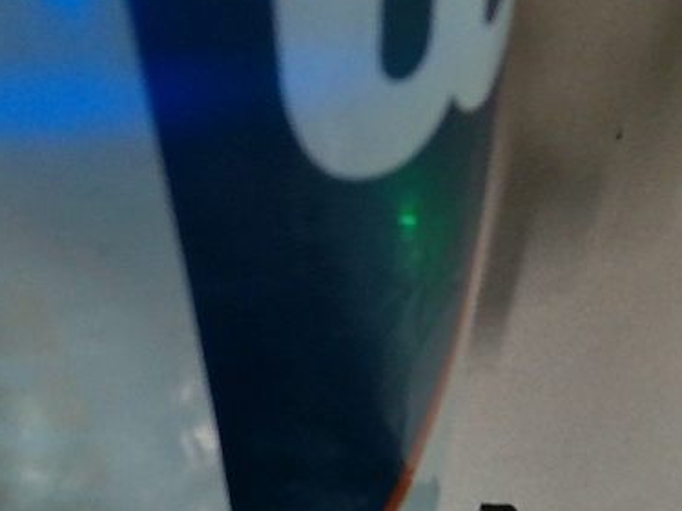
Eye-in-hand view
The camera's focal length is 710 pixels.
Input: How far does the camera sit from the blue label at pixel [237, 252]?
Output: about 10.7 centimetres
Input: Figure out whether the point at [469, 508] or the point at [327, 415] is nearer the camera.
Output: the point at [327, 415]
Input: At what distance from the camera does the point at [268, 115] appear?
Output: about 9.9 centimetres
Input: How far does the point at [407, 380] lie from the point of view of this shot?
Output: about 14.4 centimetres
